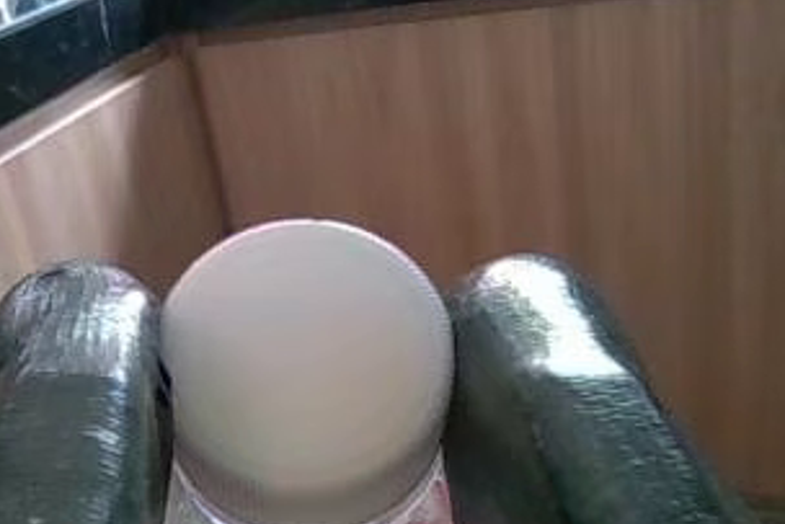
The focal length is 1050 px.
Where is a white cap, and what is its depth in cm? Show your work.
Pixel: (305, 331)
Edge pixels: (171, 378), (450, 378)
Size in pixels = 450 - 171 = 279 px
Actual size ≈ 2.5 cm
Depth = focal length · actual size / size in pixels = 1050 · 2.5 / 279 = 9.4 cm
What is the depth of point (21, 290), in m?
0.096
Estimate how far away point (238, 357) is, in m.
0.094
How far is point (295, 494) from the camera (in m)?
0.090
